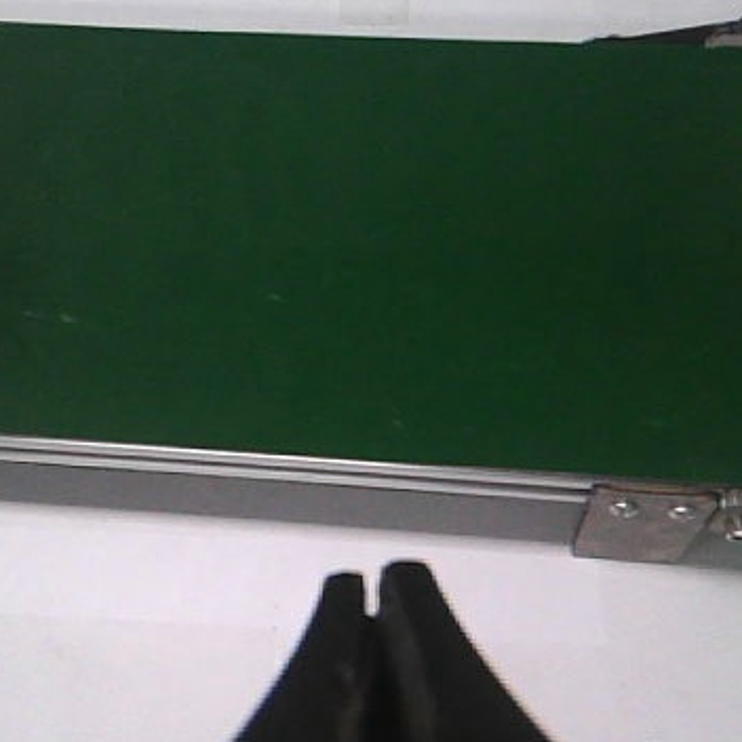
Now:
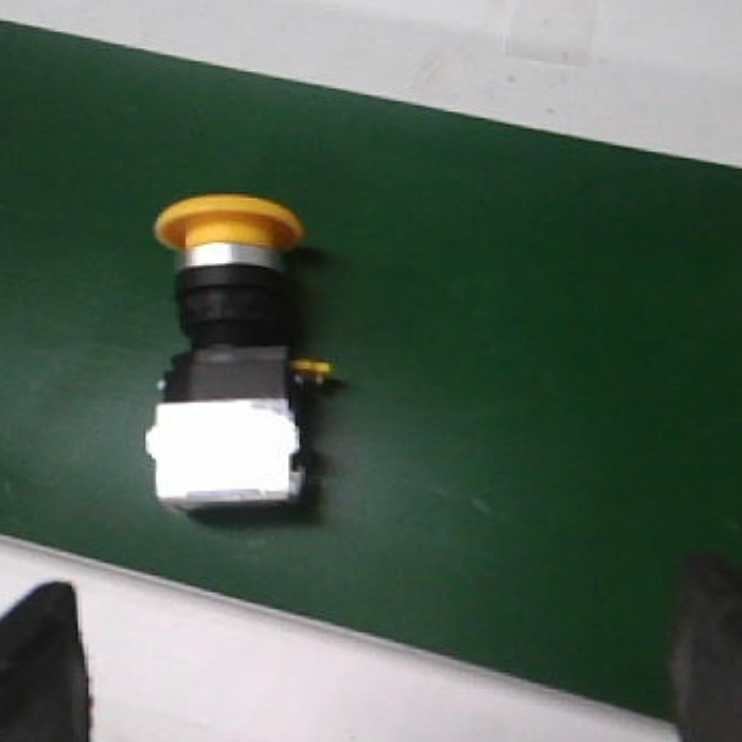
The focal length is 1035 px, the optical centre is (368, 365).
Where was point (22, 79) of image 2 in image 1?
out of view
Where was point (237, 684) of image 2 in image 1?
[165, 581]
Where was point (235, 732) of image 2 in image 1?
[168, 623]
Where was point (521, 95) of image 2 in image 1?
hidden
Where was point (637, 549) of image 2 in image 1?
[491, 348]
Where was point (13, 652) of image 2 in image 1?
on the gripper
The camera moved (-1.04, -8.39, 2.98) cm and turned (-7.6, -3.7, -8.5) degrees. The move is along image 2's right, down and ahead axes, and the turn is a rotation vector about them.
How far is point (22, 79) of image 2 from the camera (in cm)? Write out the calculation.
In image 1: out of view, so can't triangulate
Depth ~ 31.5 cm
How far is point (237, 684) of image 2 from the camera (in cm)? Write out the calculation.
In image 1: (165, 581)
Lens distortion: small
Corrected for the turn = (165, 581) rotated by (7.6, 3.7, 8.5) degrees = (218, 413)
Shift in y = 413 - 684 = -271 px
Pixels from centre = 413 - 365 = 48 px
Depth = (focal length * move down - pixels from centre * move ahead) / shift = (1035 * (-8.39) - 48 * 2.98) / (-271) = (-8683.65 - 143.04) / (-271) = -8826.69 / (-271) = 32.6 cm
